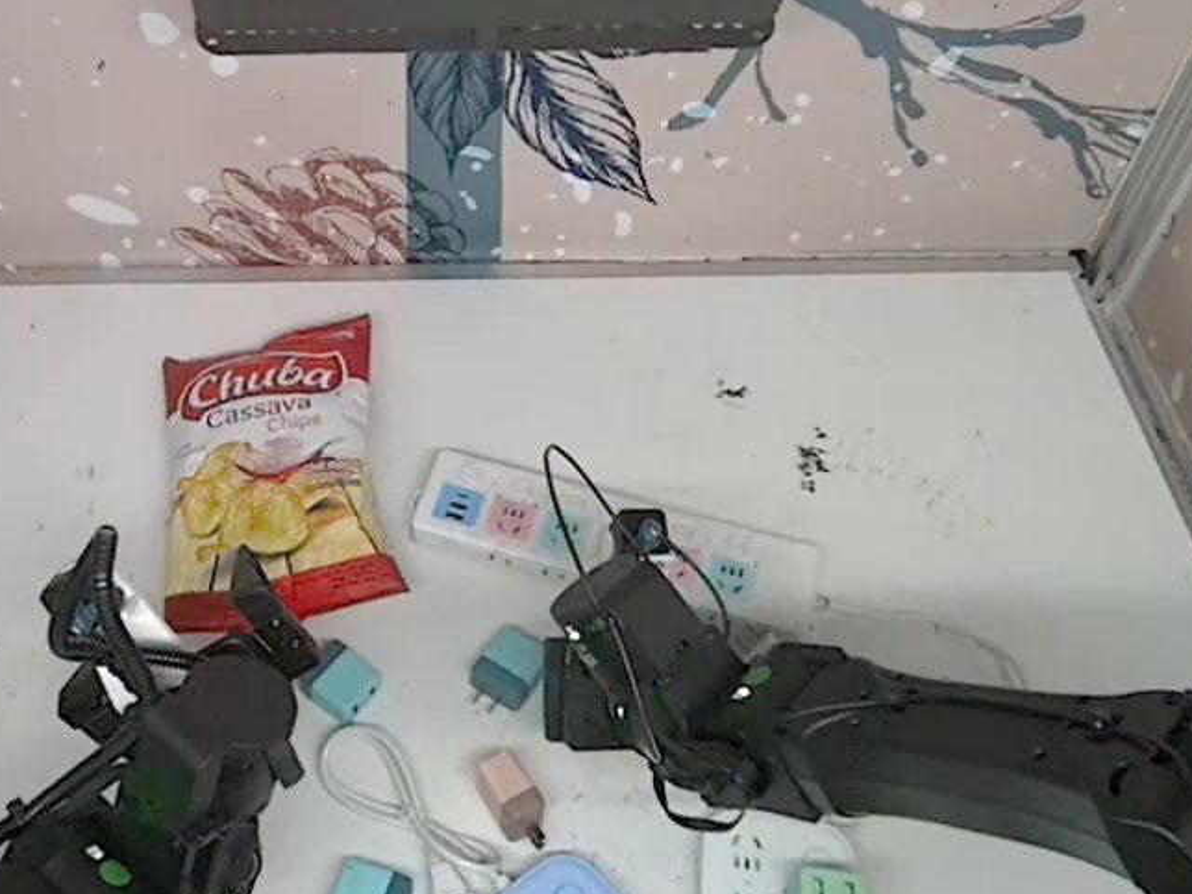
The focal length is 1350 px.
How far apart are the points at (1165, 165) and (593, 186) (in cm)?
48.8
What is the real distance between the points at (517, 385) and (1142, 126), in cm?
58.4
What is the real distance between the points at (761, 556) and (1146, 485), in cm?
34.5
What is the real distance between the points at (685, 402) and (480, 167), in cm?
27.8
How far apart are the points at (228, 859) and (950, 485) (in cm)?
69.0
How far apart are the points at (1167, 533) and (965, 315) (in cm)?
25.3
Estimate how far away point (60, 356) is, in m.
1.170
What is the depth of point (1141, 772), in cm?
49.4
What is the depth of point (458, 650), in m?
0.976
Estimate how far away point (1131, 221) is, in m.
1.204
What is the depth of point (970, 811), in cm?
56.0
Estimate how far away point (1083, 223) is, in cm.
123.7
